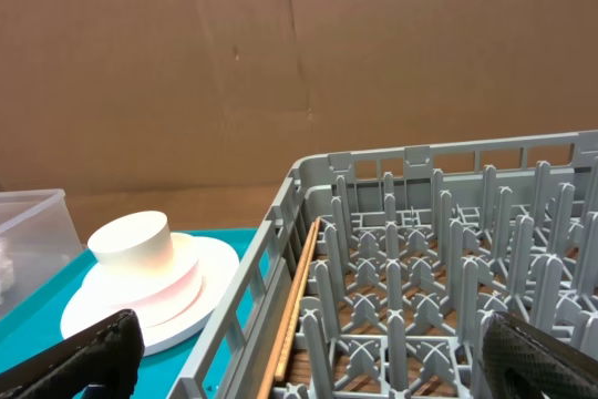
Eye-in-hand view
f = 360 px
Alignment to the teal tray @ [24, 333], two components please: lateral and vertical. Correction is 12.3 inches left and 8.7 inches down.
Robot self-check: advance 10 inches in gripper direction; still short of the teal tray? no
